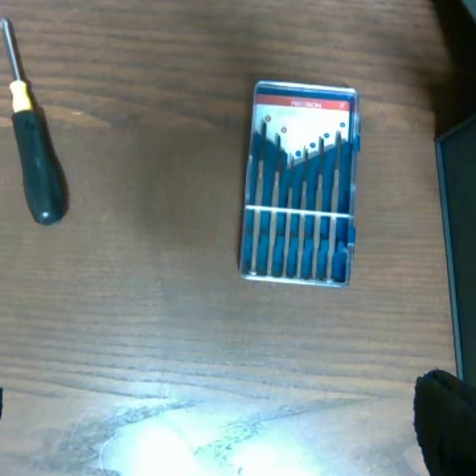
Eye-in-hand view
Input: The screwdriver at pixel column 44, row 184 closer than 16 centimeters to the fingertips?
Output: No.
